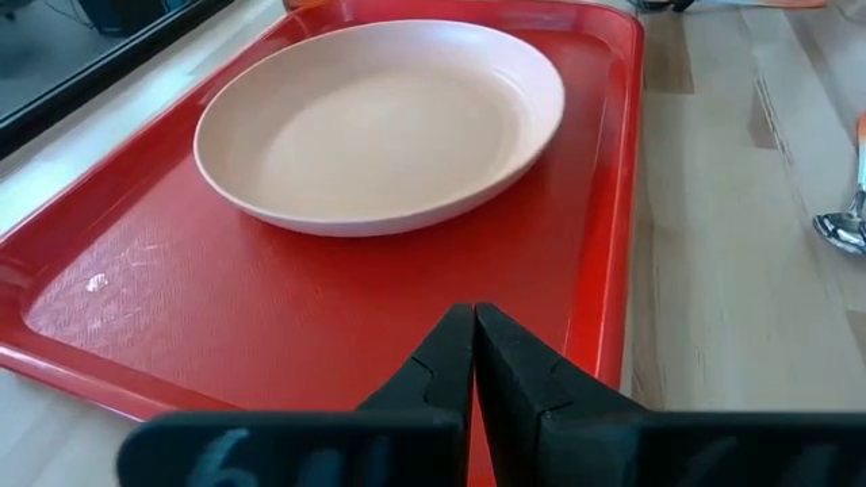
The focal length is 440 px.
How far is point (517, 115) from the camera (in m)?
0.310
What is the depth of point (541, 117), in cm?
29.1
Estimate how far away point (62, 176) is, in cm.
33.9
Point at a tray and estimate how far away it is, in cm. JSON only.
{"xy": [179, 306], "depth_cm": 23.7}
